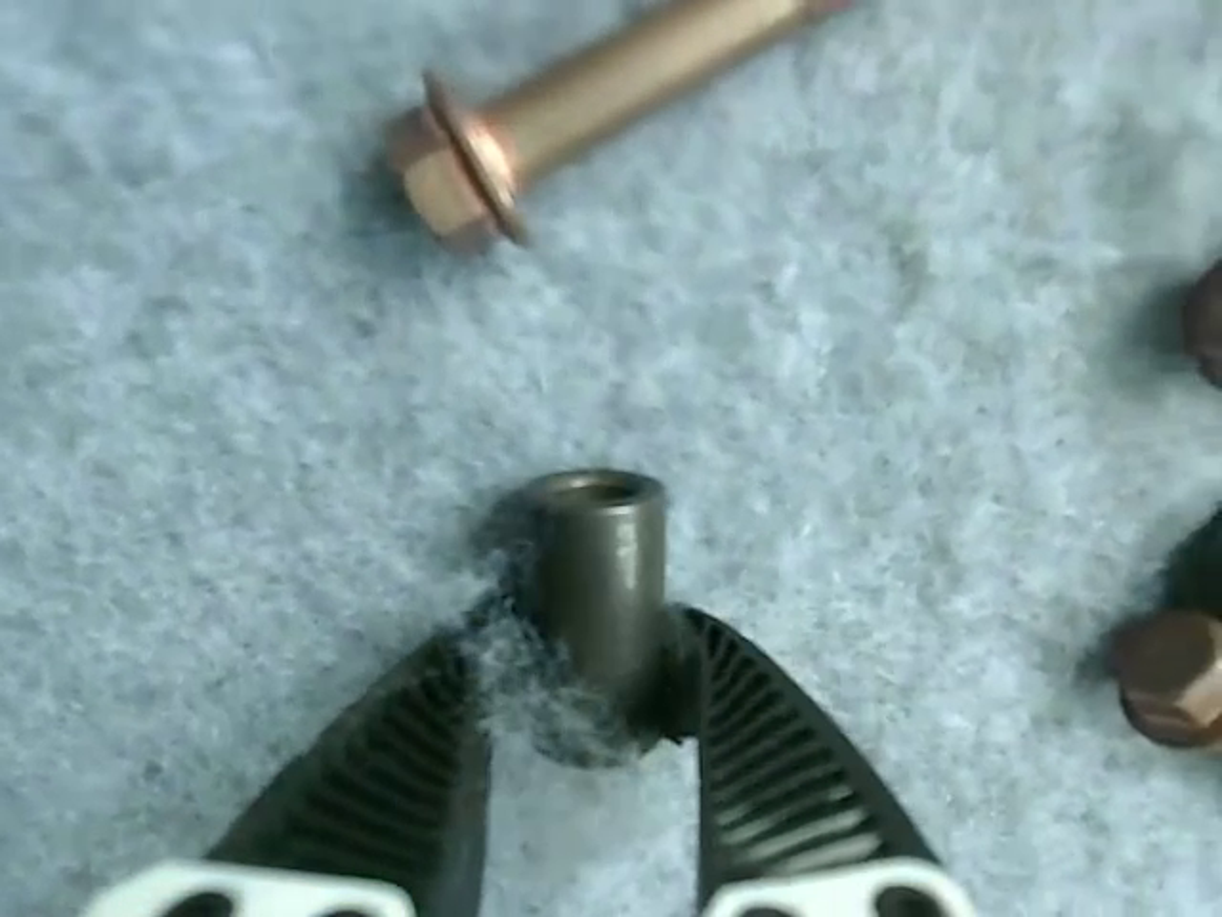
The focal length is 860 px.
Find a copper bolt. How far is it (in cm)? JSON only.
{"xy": [1169, 654], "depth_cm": 11.7}
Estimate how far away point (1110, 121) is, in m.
0.101
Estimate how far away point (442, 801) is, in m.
0.087
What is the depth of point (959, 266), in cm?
10.6
